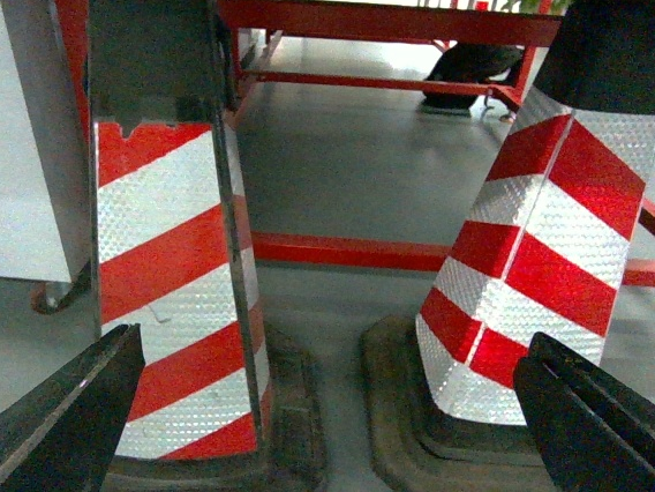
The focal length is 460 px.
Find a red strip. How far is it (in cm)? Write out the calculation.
Pixel: (168, 261)
Edge pixels: (100, 296), (224, 233)
Span in pixels = √((224 − 100)² + (296 − 233)²) = 139 px
Physical span ≈ 13.7 cm
Distance from the camera = focal length × physical span ÷ span in pixels = 460 × 13.7 ÷ 139 = 45.3 cm
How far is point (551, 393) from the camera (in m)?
0.090
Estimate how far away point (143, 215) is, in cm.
41.0
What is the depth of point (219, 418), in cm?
52.7
